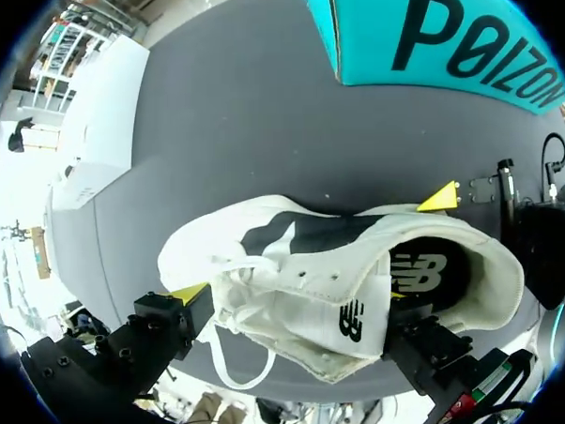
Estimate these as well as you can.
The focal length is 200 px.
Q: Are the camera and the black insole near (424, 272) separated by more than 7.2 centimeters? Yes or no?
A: yes
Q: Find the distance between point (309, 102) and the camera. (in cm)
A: around 17.4 centimeters
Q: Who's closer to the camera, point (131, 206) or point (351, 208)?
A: point (351, 208)
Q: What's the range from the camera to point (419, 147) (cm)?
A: around 14.8 centimeters
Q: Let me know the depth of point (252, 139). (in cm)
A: around 19.1 centimeters
